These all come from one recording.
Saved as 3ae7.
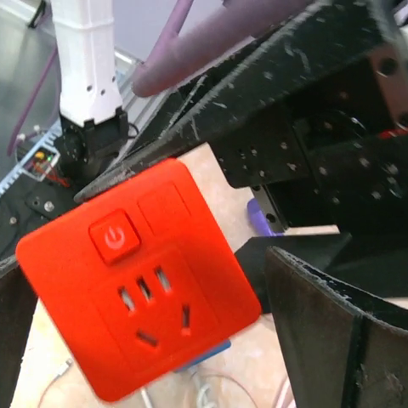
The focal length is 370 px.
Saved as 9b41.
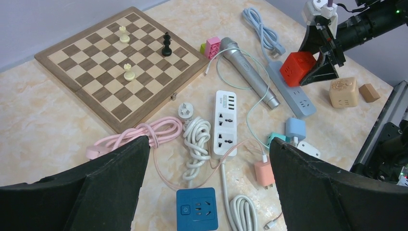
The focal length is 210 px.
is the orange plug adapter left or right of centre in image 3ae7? Left
